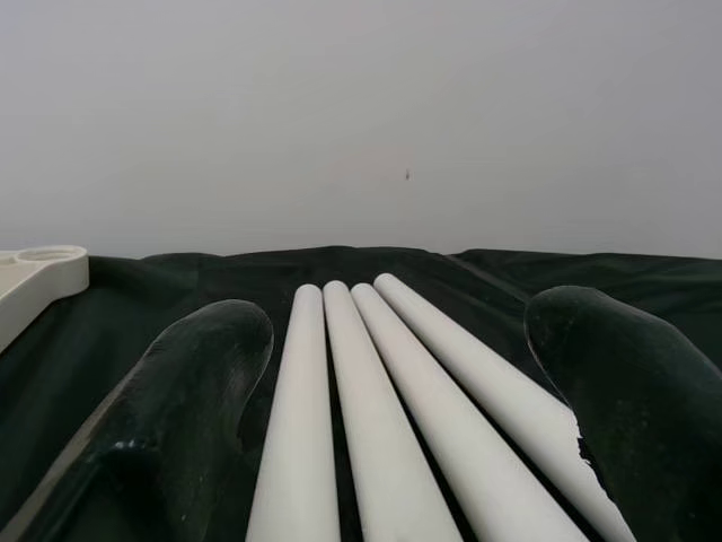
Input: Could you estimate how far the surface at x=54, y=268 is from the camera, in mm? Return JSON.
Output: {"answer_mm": 445}
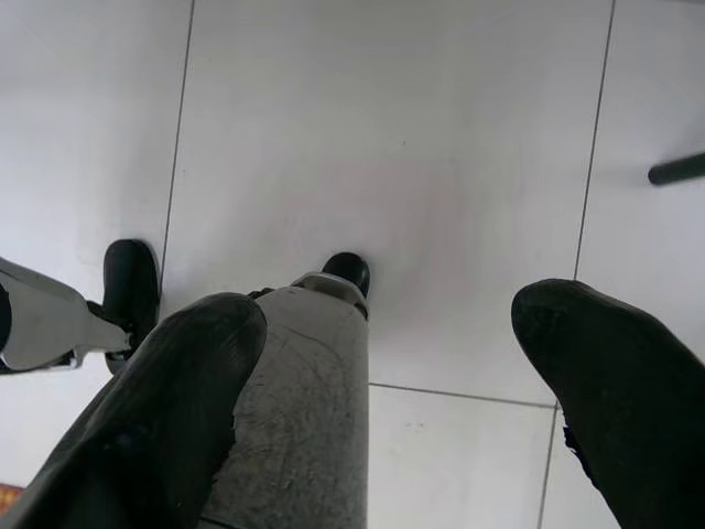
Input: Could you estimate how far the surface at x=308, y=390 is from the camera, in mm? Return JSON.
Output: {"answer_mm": 125}
